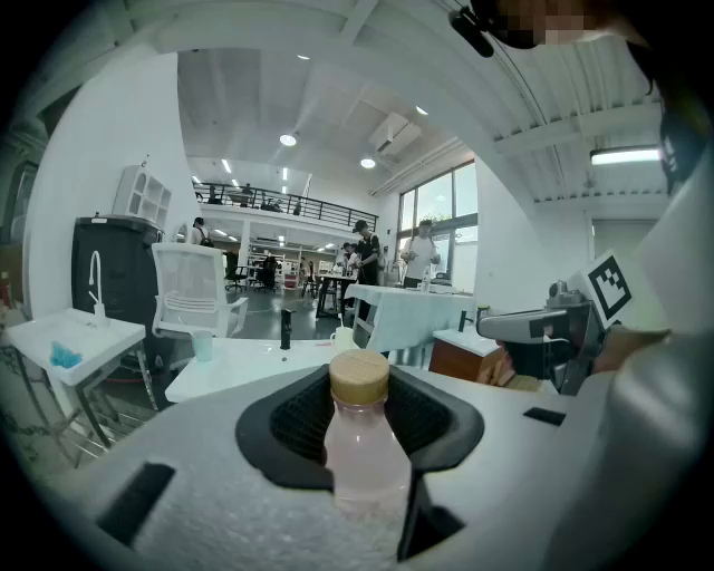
Q: depth of the spot at (257, 325)
(a) 2.19 m
(b) 10.20 m
(c) 1.01 m
(d) 4.73 m
A: (a)
Q: closest to cam between the spot at (413, 335) and the spot at (451, 178)?
(a) the spot at (451, 178)
(b) the spot at (413, 335)
A: (b)
Q: The spot at (213, 218) from the spot at (406, 226), distance?
(a) 6.77 m
(b) 4.41 m
A: (a)
Q: how far apart the spot at (257, 325) and the spot at (257, 270)
(a) 1.08 m
(b) 0.60 m
(c) 3.47 m
(d) 1.94 m
A: (c)
